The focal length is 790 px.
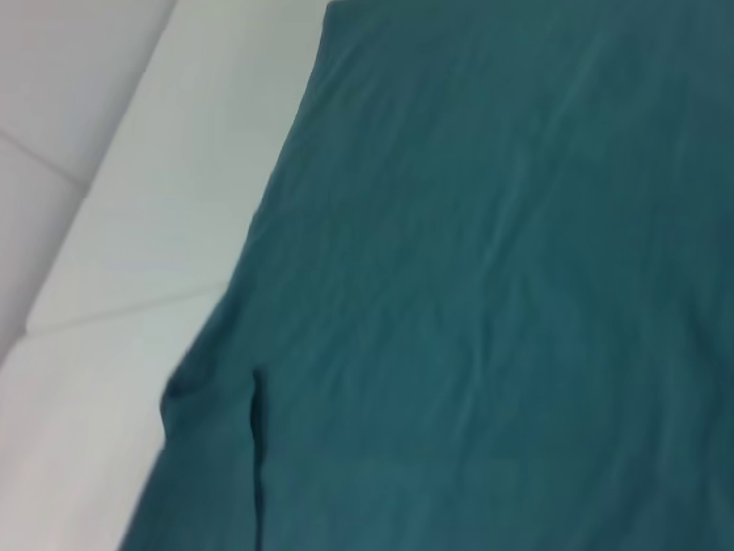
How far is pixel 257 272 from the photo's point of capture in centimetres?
61.9

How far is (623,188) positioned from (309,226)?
0.846ft

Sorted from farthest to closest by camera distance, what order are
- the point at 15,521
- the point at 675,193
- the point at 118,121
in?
the point at 118,121 > the point at 15,521 > the point at 675,193

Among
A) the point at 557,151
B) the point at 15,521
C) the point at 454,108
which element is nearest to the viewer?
the point at 557,151

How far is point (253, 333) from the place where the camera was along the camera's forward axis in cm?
57.6

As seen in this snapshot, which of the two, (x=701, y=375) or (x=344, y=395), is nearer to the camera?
(x=701, y=375)

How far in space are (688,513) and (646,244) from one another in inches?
5.15

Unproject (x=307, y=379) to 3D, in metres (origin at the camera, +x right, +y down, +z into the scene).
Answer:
(-0.038, 0.067, 0.507)

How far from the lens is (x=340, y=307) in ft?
1.714

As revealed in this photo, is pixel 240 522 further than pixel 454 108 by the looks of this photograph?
No

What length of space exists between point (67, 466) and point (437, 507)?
400 mm

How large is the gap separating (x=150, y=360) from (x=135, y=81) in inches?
22.34

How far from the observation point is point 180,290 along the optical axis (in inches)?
27.42

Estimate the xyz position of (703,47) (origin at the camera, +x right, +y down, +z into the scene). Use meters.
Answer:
(0.178, -0.121, 0.424)

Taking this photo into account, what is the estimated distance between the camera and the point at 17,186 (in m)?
0.962

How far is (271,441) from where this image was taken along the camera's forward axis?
49.8 centimetres

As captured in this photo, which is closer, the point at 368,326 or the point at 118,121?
the point at 368,326

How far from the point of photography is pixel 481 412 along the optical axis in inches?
15.70

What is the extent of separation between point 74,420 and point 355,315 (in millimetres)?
331

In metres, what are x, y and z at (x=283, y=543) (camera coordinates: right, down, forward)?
(-0.046, 0.149, 0.446)

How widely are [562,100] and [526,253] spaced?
0.355 feet

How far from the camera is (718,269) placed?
35.2 centimetres

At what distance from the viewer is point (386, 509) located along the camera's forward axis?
0.409 m
